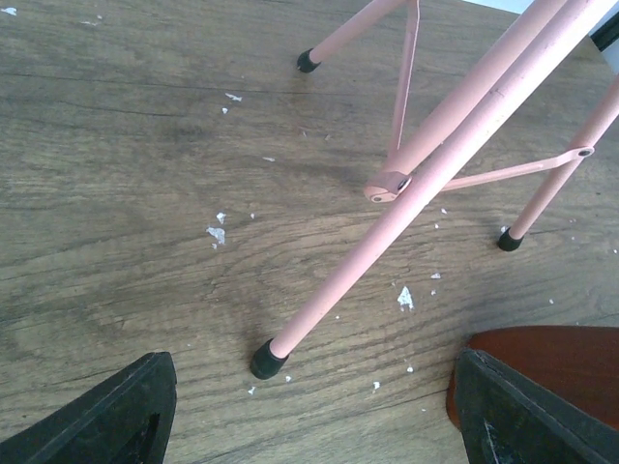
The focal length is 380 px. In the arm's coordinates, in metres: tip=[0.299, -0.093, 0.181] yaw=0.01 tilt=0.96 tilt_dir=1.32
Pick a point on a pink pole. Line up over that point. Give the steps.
Pink pole: at (574, 19)
Spot straight below the gripper: (223, 408)
Gap right in the picture ~ 0.078 m
Gap up in the picture ~ 0.112 m
Picture right, in the arm's axes = (cos(yaw), sin(yaw)) = (cos(0.01), sin(0.01)) = (1.000, 0.010)
Picture up, in the arm's axes = (-sin(yaw), cos(yaw)) = (-0.010, 1.000)
Move = gap right * picture right + gap up * picture up = 0.078 * (1.000, 0.010) + 0.112 * (-0.010, 1.000) = (0.077, 0.113) m
Target = tip + move = (0.299, -0.093) + (0.077, 0.113) = (0.376, 0.020) m
Length of the move = sqrt(0.077**2 + 0.113**2) = 0.137 m
Lined up to begin with (within 0.02 m)? 0.137 >= 0.02, so no
